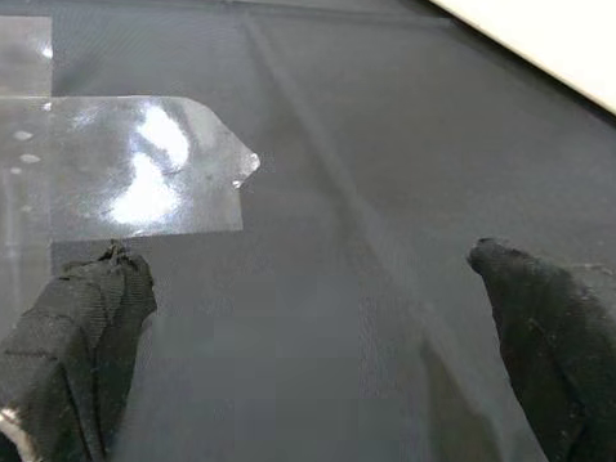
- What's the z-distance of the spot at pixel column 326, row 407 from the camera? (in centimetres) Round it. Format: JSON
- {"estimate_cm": 12}
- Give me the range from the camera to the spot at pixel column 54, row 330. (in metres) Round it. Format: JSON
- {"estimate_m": 0.07}
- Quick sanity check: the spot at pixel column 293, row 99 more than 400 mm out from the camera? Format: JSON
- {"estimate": false}
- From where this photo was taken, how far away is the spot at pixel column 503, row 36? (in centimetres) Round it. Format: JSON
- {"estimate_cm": 26}
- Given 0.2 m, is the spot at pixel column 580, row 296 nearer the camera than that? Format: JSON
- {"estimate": true}
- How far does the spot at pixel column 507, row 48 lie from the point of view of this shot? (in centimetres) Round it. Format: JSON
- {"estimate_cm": 27}
